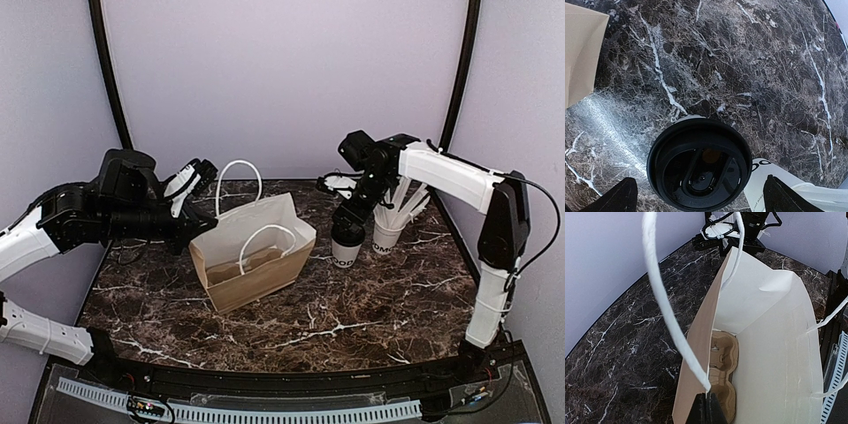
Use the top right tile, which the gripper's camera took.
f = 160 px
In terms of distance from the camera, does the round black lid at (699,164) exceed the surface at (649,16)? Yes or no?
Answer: no
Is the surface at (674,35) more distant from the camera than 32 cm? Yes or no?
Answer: no
